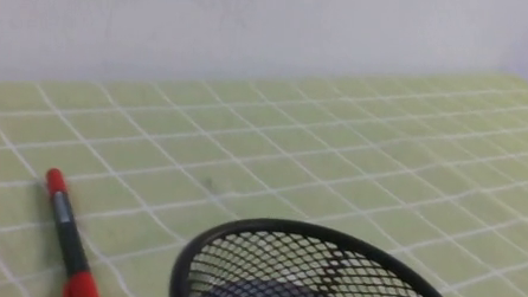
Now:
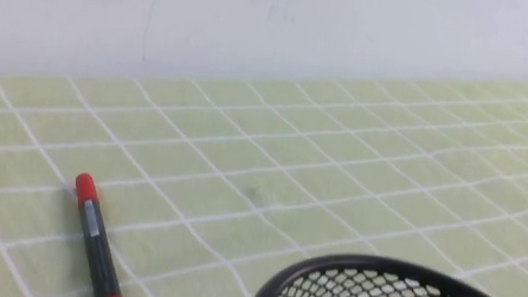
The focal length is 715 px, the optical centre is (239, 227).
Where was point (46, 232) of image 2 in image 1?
[21, 221]
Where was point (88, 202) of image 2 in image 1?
[57, 194]
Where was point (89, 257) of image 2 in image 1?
[61, 241]
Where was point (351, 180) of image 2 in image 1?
[301, 169]
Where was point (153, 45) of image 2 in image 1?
[116, 52]
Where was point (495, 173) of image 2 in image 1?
[436, 160]
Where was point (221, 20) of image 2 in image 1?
[179, 27]
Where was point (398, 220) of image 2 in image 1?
[344, 203]
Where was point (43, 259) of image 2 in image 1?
[19, 244]
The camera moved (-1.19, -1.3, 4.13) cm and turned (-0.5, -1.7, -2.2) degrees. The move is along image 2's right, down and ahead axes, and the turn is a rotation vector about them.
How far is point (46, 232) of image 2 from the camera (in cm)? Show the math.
Same point in image 1: (21, 221)
Lens distortion: small
Corrected for the turn = (21, 221) rotated by (0.5, 1.7, 2.2) degrees = (44, 207)
Disparity in y = 207 − 232 = -25 px
Pixels from centre = 207 − 227 = -20 px
Depth = (focal length × move down − pixels from centre × move ahead) ÷ disparity = (715 × (-1.3) − (-20) × 4.13) ÷ (-25) = (-929.5 − (-82.6)) ÷ (-25) = -846.9 ÷ (-25) = 33.9 cm
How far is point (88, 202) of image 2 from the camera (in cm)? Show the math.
Same point in image 1: (57, 194)
Lens distortion: small
Corrected for the turn = (57, 194) rotated by (0.5, 1.7, 2.2) degrees = (81, 181)
Disparity in y = 181 − 202 = -21 px
Pixels from centre = 181 − 227 = -46 px
Depth = (focal length × move down − pixels from centre × move ahead) ÷ disparity = (715 × (-1.3) − (-46) × 4.13) ÷ (-21) = (-929.5 − (-189.98)) ÷ (-21) = -739.52 ÷ (-21) = 35.2 cm
